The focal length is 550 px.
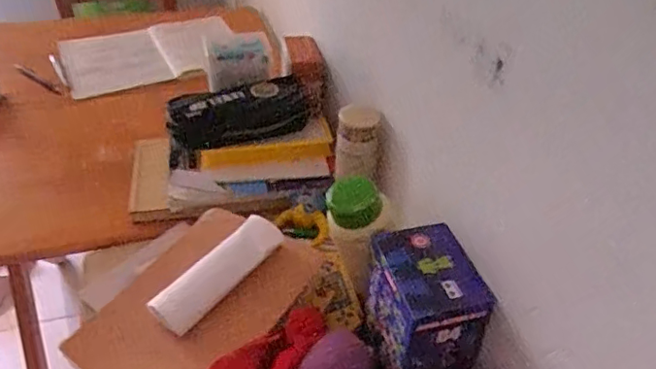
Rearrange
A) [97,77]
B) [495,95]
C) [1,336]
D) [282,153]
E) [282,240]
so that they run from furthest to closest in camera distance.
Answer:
[1,336], [97,77], [282,153], [282,240], [495,95]

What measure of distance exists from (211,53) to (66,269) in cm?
92.5

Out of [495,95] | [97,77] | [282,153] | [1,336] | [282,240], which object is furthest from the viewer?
[1,336]

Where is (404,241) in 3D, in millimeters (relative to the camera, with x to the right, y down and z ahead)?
(77, 57, 550)

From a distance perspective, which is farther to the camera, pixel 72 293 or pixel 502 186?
pixel 72 293

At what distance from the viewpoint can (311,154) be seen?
33.74 inches

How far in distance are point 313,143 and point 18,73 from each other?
0.65m

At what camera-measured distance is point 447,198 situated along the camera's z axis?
1.991 feet

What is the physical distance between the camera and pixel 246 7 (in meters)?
1.55

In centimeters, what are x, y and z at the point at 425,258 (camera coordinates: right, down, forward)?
(9.6, 7.3, 53.8)

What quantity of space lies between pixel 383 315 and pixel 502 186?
189 millimetres

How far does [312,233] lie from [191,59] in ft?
1.90

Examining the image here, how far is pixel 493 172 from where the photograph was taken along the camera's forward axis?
59.3 centimetres

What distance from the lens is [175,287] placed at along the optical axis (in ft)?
1.97

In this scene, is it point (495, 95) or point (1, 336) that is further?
point (1, 336)

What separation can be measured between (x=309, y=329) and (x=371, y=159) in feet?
0.76

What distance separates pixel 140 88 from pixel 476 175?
2.379 ft

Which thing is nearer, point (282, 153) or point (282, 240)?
point (282, 240)

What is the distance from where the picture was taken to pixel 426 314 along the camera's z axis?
0.51 metres

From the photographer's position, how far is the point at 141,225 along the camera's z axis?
0.78m

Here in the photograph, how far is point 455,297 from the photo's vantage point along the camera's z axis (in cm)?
50.6

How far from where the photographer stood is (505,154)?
58.8 cm

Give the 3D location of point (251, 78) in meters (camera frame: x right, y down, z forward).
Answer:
(-0.127, -0.177, 0.910)
